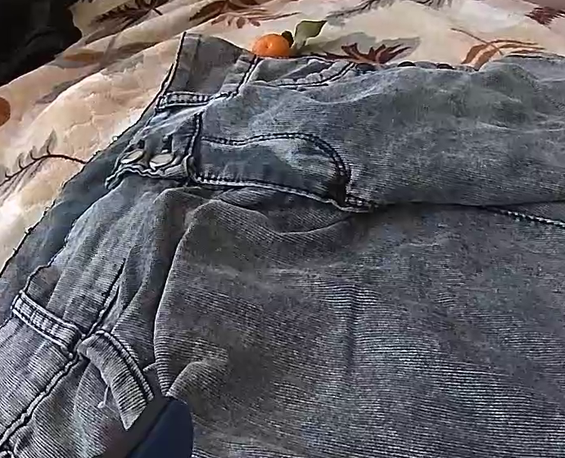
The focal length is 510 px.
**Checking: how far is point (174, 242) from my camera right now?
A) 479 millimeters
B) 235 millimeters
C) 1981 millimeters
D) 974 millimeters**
B) 235 millimeters

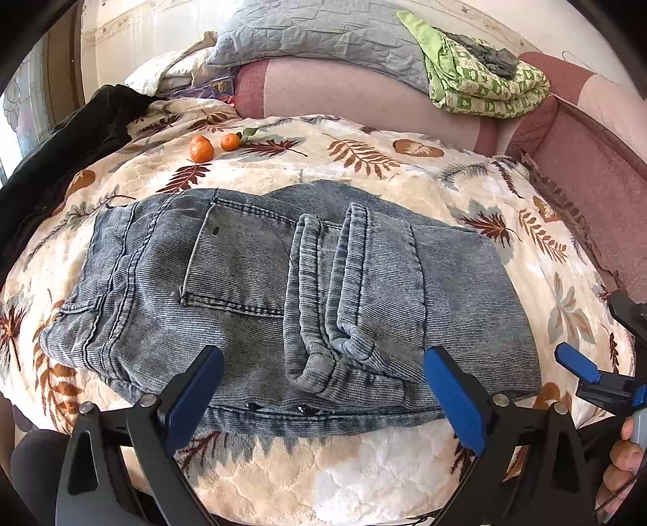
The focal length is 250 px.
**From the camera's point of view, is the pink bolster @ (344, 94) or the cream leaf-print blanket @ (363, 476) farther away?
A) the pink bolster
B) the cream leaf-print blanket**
A) the pink bolster

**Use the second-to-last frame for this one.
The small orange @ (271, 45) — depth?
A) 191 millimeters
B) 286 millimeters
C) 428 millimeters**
C) 428 millimeters

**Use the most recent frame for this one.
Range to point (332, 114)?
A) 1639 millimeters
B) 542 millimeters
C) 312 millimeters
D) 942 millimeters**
B) 542 millimeters

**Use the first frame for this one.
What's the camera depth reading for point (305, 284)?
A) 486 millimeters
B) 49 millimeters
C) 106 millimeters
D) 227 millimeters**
D) 227 millimeters

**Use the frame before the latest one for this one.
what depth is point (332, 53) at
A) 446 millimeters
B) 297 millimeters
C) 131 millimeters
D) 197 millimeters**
A) 446 millimeters

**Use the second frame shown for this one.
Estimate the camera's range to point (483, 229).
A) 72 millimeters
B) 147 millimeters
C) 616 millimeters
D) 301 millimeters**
D) 301 millimeters

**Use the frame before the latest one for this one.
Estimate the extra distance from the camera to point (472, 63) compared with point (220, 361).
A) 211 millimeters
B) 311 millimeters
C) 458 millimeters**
A) 211 millimeters

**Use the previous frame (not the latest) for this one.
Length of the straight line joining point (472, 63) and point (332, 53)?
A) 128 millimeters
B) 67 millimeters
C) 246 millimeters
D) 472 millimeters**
A) 128 millimeters

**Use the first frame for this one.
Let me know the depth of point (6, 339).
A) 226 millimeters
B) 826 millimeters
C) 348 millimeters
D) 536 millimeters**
A) 226 millimeters

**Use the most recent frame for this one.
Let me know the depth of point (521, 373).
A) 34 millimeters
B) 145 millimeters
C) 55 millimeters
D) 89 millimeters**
B) 145 millimeters

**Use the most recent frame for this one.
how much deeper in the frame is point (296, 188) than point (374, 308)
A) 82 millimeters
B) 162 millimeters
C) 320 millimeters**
A) 82 millimeters

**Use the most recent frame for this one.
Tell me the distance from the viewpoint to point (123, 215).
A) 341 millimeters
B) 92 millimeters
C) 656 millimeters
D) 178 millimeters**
D) 178 millimeters

